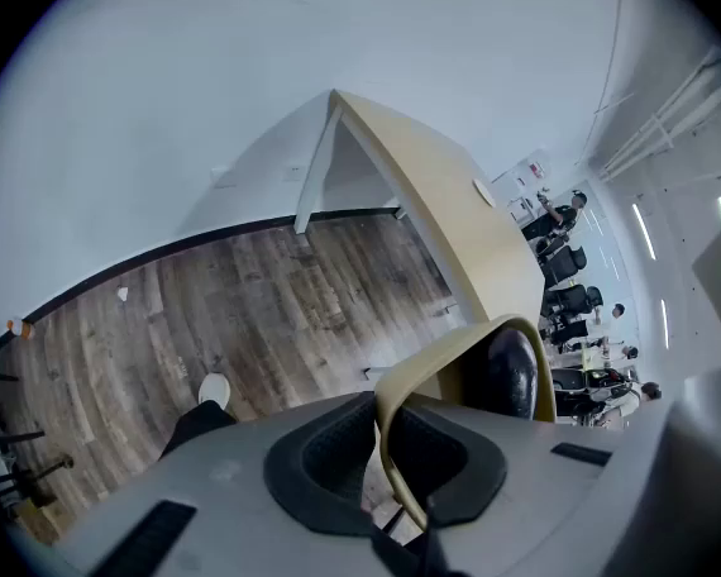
Which is nearest the camera out of the spot at <397, 296> and the spot at <272, 352>?
The spot at <272, 352>.

Which is nearest the camera out of the spot at <294, 198> and the spot at <401, 414>?
The spot at <401, 414>.

Which is nearest the camera out of the spot at <445, 175> and the spot at <257, 214>?
The spot at <445, 175>.

I'd like to know the distance between the spot at <257, 214> and the spot at <272, 352>. Give it in centimeters.
About 64.6 cm.

How far does the camera sit from the spot at <354, 258>? Give it in centimeters.
About 117.1 cm.

